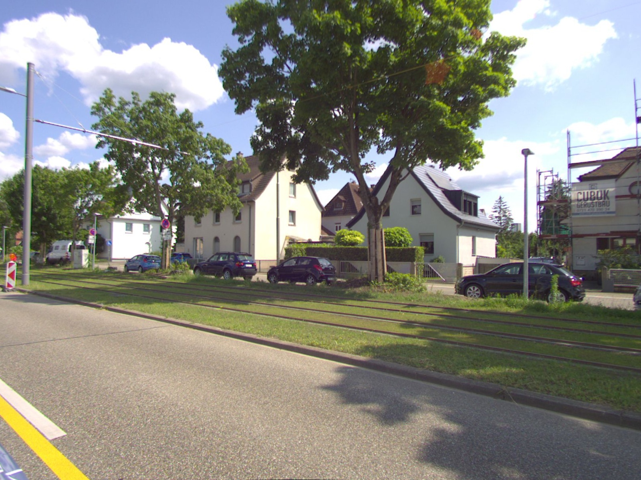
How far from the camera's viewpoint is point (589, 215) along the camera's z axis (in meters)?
23.1

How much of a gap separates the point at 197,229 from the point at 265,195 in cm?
993

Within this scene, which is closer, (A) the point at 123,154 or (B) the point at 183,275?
(B) the point at 183,275

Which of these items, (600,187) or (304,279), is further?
(600,187)

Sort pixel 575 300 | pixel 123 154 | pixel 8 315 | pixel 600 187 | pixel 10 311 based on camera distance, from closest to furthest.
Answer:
pixel 8 315, pixel 10 311, pixel 575 300, pixel 600 187, pixel 123 154

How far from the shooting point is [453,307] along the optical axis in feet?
39.5

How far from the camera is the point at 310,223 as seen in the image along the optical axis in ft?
146

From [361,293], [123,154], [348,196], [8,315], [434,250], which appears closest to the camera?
[8,315]

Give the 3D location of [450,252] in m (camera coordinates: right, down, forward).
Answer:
(9.11, 0.85, 28.77)

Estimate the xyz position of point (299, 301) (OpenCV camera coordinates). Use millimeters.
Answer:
(-697, 1973, 13302)

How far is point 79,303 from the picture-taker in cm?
1176

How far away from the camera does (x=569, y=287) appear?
1271cm

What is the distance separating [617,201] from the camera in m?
23.1

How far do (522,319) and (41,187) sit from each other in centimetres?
3992

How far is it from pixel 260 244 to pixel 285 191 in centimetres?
645

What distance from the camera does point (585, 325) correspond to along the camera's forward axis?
30.4 feet

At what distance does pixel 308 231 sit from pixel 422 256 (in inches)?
827

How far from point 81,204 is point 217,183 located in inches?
822

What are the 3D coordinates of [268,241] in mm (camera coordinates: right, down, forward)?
(-5183, 147, 39403)

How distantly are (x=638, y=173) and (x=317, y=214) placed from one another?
29.0m

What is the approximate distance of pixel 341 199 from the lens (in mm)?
52173

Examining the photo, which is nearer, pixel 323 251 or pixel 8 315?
pixel 8 315

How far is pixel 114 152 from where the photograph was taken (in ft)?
88.1
